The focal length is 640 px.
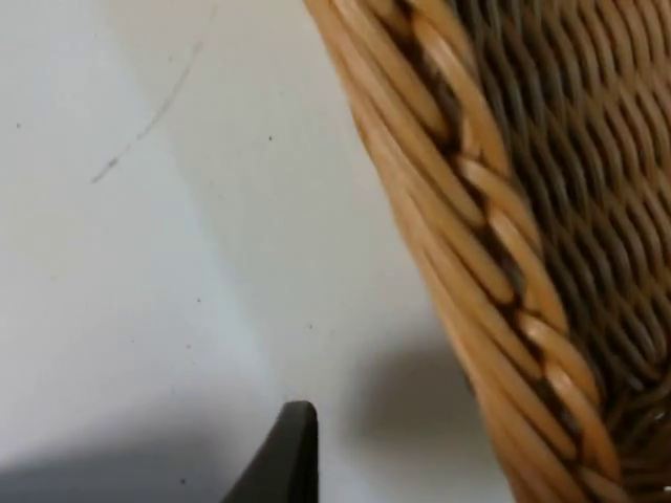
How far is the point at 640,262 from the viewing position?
0.170 meters

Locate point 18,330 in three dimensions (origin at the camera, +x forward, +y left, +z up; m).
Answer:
(0.130, 0.064, -0.014)

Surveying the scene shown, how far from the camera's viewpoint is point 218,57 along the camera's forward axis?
14.4 cm

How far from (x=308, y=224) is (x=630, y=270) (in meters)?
0.086

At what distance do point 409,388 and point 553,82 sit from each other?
85mm

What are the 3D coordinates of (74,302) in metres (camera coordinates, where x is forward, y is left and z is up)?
(0.134, 0.055, -0.008)

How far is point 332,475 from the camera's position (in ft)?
0.495

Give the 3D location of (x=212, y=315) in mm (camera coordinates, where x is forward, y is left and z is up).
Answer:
(143, 28, -12)

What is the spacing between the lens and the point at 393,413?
15.6 centimetres

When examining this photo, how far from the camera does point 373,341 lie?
0.508ft

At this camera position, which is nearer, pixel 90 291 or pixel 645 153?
pixel 90 291

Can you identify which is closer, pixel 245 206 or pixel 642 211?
pixel 245 206

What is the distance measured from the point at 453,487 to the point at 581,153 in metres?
0.091

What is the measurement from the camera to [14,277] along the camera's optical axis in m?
0.130

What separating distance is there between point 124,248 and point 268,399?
0.046 meters

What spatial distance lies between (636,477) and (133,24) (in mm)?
153

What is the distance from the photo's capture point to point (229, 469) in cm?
14.3

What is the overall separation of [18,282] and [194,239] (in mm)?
36

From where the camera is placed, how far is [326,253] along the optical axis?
0.151 meters

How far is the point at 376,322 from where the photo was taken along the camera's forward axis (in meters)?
0.155
